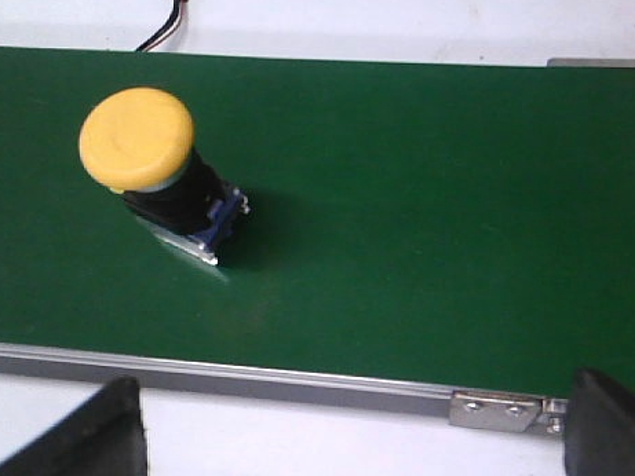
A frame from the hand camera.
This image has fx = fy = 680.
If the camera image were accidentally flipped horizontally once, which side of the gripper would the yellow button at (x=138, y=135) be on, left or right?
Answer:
right
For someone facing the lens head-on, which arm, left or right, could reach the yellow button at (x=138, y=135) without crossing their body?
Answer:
right
